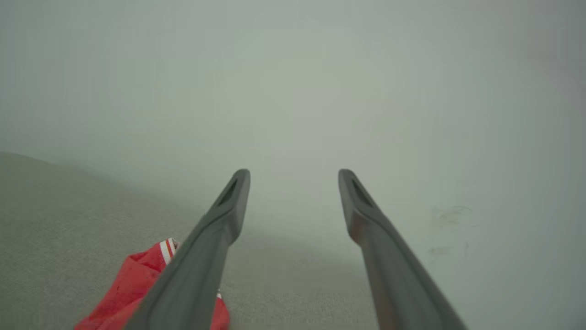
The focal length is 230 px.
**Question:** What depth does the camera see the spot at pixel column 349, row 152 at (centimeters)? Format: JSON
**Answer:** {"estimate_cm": 49.6}

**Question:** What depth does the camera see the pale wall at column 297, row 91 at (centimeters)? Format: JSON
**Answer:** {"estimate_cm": 48.0}

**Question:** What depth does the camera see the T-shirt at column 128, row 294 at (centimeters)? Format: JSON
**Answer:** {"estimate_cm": 24.3}

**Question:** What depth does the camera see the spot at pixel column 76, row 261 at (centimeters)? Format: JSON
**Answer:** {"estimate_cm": 29.9}

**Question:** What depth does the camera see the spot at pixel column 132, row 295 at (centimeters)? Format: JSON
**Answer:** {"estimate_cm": 24.2}

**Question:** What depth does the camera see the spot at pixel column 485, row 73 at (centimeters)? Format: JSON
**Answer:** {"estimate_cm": 41.0}

